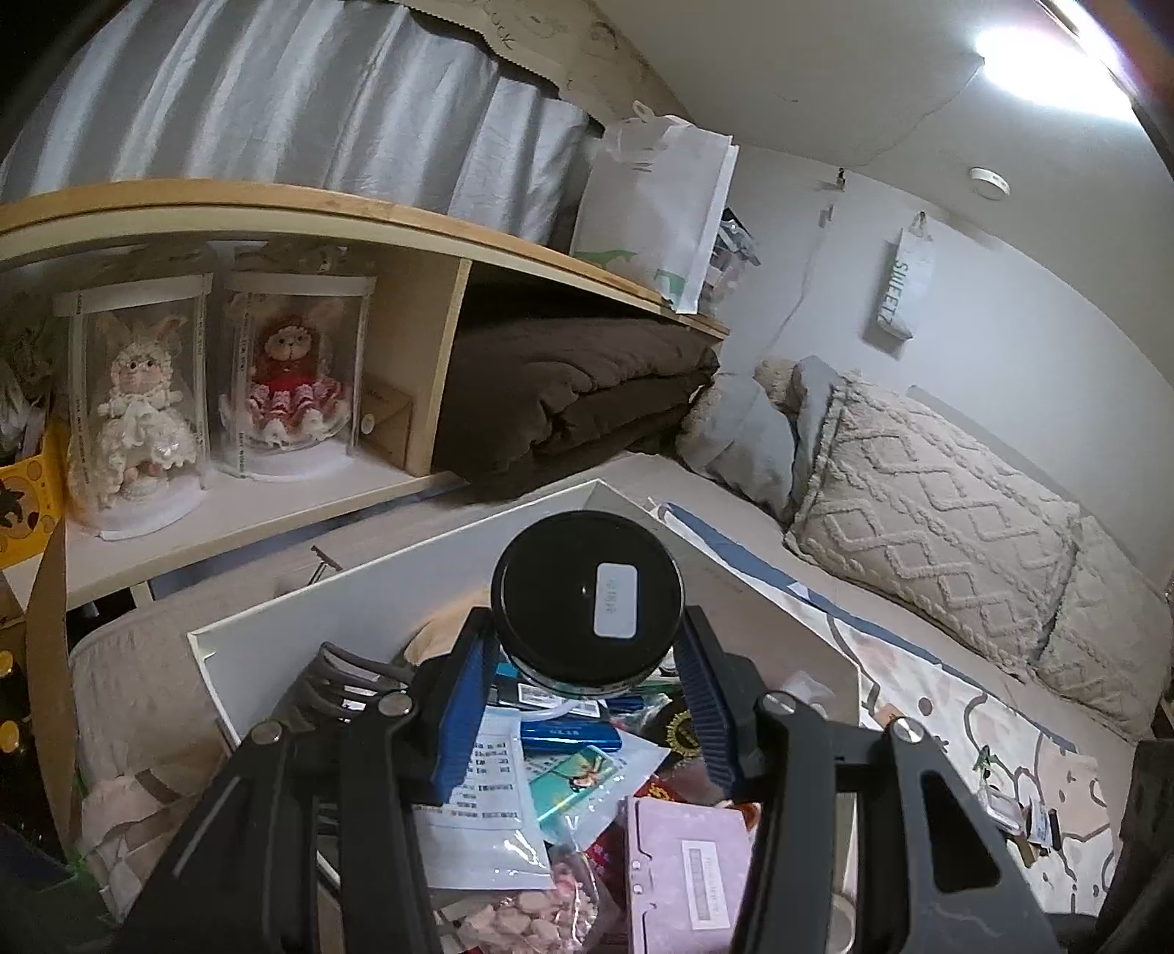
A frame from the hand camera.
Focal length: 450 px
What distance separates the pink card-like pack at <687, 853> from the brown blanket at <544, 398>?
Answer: 44.3 cm
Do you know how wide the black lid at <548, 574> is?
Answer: 4.7 cm
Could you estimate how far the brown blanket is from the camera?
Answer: 49.0 cm
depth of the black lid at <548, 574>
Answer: 10.9 cm
